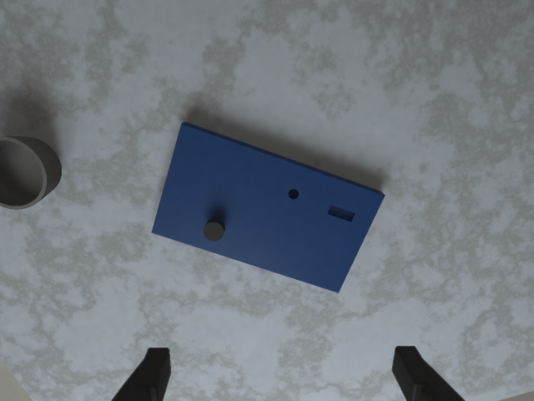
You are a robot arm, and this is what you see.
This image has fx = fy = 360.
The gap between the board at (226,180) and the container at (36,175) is 6.3 centimetres.
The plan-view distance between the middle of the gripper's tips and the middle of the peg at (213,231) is 4.5 centimetres.
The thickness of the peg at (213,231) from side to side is 1.3 centimetres.
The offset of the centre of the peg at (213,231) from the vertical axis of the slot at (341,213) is 7.9 centimetres.
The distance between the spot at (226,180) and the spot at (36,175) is 11.9 centimetres.
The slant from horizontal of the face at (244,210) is 0°.
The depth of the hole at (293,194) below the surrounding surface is 0.6 centimetres.
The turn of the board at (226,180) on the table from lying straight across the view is 19°.
